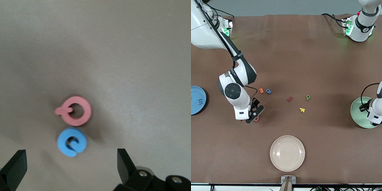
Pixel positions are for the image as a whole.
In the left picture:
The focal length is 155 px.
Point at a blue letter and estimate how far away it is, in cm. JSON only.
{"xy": [71, 142], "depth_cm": 17.2}
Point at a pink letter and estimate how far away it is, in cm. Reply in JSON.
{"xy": [76, 111], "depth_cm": 17.5}
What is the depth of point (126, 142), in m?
0.180
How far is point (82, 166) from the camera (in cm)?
18.4
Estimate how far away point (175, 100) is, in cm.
17.5
